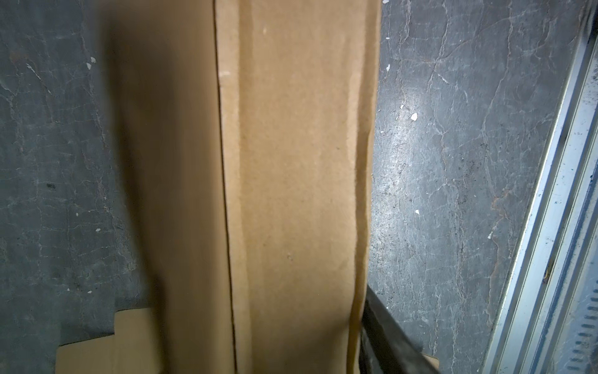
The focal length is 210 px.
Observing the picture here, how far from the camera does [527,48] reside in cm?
21.8

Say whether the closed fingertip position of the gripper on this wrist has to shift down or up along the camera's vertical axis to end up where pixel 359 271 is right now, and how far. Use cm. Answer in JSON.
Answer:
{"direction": "up", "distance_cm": 1.8}

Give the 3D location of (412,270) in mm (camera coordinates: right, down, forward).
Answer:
(133, 103, 246)

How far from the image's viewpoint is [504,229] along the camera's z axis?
242mm

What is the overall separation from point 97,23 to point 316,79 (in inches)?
10.93

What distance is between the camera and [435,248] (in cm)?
24.3

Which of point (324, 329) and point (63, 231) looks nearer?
point (324, 329)

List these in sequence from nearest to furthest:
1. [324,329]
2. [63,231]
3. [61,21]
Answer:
[324,329], [61,21], [63,231]

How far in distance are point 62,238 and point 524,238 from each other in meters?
0.528

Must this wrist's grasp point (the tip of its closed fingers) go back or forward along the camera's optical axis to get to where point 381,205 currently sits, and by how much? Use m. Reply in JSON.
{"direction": "forward", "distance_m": 0.141}

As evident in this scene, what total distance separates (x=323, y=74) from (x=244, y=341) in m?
0.093

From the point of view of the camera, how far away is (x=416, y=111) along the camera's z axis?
223 millimetres

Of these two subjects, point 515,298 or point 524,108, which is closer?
point 524,108

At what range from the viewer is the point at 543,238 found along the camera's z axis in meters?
0.244

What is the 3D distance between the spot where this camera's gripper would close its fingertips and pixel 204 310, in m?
0.171

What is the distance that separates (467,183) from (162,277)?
358mm

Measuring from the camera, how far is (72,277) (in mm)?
241

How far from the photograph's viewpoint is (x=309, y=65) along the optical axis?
6.3cm

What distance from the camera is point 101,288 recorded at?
244 mm

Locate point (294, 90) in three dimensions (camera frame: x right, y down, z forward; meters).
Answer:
(-0.001, -0.024, 0.063)

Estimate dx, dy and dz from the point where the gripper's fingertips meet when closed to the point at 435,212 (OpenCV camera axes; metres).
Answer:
(0.156, -0.013, 0.143)

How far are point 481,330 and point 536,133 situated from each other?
22.4 cm

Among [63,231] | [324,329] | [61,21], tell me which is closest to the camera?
[324,329]

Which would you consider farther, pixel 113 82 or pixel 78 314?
pixel 78 314

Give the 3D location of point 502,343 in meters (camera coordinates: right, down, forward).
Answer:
(0.252, 0.194, 0.260)

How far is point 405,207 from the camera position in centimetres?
23.6

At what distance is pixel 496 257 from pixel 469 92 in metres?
0.181
